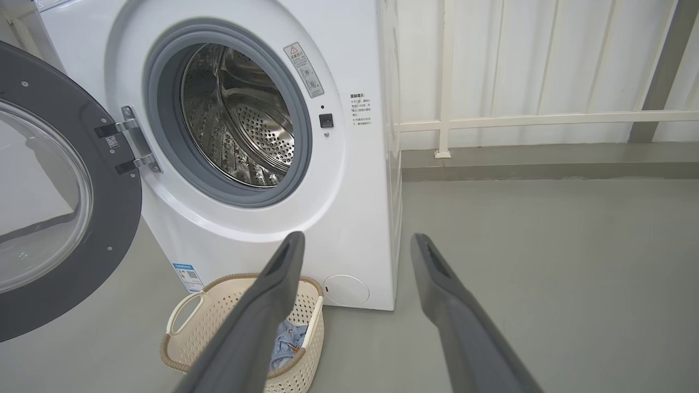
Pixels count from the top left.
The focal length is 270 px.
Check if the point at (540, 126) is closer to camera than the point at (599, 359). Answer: No.
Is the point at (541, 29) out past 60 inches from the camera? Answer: No.
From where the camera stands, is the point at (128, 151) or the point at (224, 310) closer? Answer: The point at (128, 151).
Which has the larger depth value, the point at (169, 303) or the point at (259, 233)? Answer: The point at (169, 303).
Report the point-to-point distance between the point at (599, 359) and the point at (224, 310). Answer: 29.4 inches.
